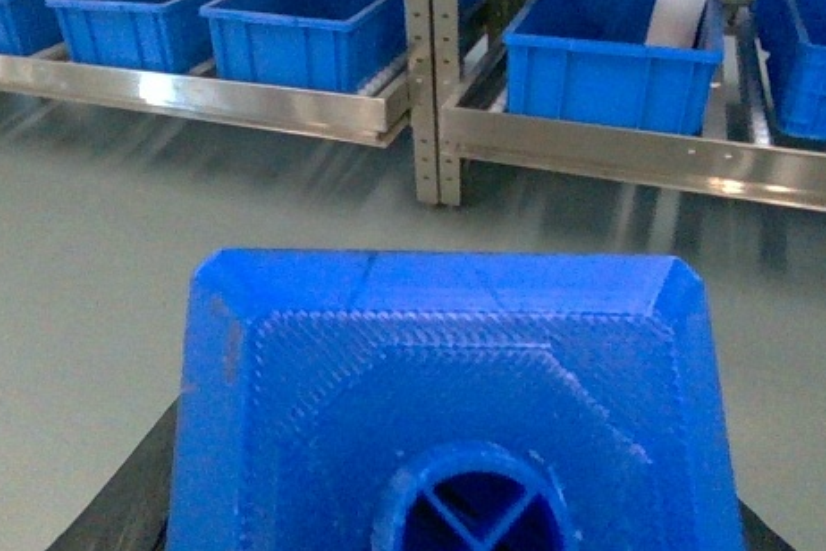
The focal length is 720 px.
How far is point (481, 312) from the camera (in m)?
0.064
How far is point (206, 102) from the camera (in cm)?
165.4
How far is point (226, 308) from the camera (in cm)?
6.5
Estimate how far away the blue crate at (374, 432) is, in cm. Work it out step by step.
Actual size ≈ 4.9 cm
Endpoints: (177, 432), (724, 432)
Apparent size = 724 − 177 = 547 px
Depth = focal length × actual size / apparent size = 720 × 4.9 / 547 = 6.4 cm
